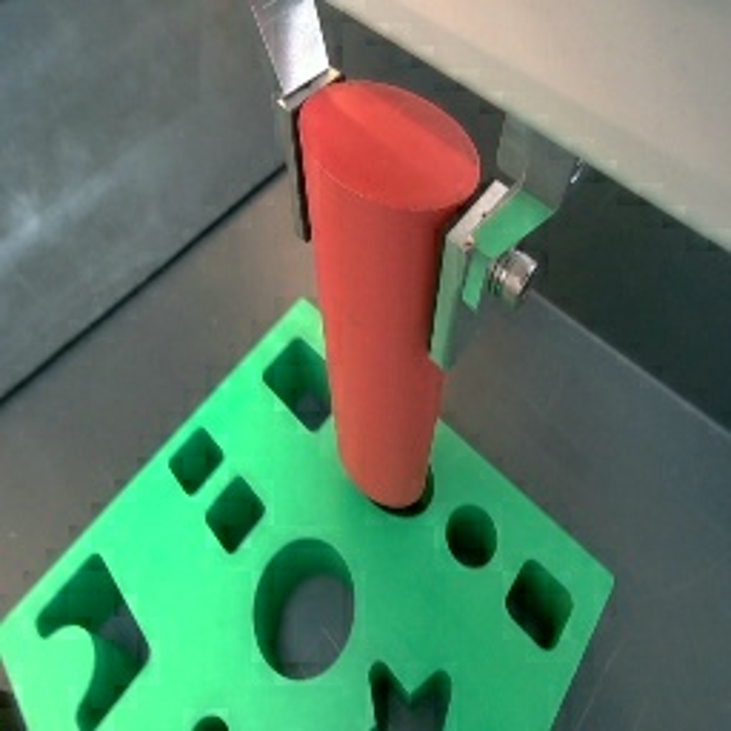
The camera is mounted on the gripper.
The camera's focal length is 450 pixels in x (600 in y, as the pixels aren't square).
How much further away from here is pixel column 109, row 478 than pixel column 404, row 315?
=> 7.4 inches
What's the z-distance of pixel column 698, row 478 from the camera?
=> 11.3 inches
From this vantage point, how far off is pixel column 81, row 341?
=> 15.2 inches
